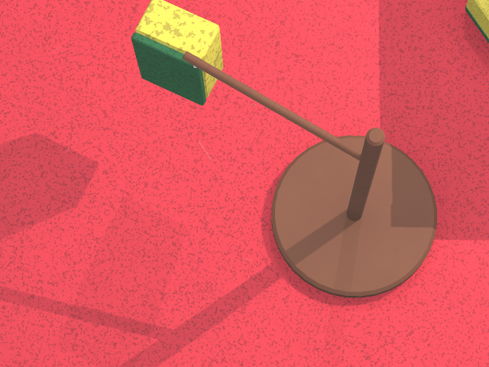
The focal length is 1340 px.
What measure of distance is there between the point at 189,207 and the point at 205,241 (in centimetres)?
3.2

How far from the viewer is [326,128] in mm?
1159

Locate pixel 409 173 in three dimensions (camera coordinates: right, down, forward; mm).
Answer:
(140, -9, 1133)

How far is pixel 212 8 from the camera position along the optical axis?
119.0 cm

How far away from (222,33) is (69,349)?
30.8 centimetres

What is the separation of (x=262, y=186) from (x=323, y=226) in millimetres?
66

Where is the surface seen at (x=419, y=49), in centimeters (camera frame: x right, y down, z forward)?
(15.5, -11.8, 117.8)

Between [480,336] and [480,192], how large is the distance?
0.124 m

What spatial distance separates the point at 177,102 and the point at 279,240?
155 mm

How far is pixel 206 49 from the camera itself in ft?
3.179

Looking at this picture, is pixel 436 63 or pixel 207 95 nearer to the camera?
pixel 207 95

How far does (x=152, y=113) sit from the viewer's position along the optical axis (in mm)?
1165

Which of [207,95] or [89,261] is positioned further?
[89,261]

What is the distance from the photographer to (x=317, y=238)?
111.9 cm

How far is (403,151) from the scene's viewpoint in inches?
44.93

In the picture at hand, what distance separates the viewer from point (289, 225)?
112.2 centimetres

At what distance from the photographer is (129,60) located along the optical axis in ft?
3.865

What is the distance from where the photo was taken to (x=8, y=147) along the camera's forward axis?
115.8 centimetres

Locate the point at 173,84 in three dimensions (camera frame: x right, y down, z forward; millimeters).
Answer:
(-55, -76, 1029)

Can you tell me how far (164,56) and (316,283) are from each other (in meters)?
0.251

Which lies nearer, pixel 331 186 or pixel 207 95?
pixel 207 95
